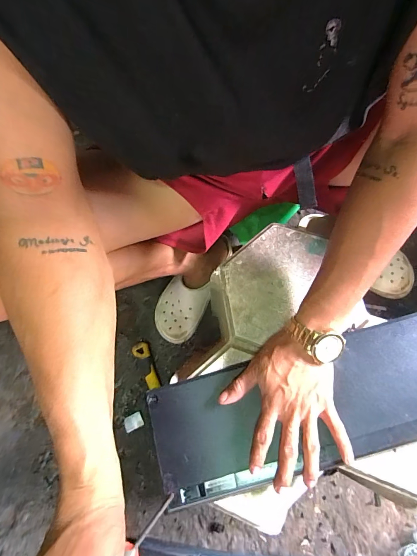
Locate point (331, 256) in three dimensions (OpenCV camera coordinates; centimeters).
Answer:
(14.5, -2.5, 33.8)

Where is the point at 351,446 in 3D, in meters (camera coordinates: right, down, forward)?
(0.172, 0.198, 0.355)

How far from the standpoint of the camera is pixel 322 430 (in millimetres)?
365

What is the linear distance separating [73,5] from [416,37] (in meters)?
0.242

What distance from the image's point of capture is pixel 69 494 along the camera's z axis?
238 millimetres

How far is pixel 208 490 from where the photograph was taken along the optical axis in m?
0.383

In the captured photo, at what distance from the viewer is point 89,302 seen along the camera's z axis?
0.949 feet

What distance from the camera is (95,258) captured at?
30.5 centimetres

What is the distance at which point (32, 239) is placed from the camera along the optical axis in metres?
0.273

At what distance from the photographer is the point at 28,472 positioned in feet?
2.278

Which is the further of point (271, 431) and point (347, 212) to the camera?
point (271, 431)

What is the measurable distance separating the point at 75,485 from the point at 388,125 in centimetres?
40.4

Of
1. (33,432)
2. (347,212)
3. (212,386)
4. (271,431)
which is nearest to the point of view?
(347,212)

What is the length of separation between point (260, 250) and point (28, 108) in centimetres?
32.9

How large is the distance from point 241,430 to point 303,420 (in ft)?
0.273

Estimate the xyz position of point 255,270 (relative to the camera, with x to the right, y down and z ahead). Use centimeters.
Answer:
(7.4, -1.3, 45.6)

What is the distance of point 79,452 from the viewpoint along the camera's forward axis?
249 mm

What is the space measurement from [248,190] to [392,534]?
0.659 meters

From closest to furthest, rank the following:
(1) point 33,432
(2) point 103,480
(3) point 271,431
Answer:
1. (2) point 103,480
2. (3) point 271,431
3. (1) point 33,432

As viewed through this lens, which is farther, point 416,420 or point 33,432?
point 33,432

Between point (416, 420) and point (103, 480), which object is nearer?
point (103, 480)

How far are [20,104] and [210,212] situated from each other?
1.055 feet

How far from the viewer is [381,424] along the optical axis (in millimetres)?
363
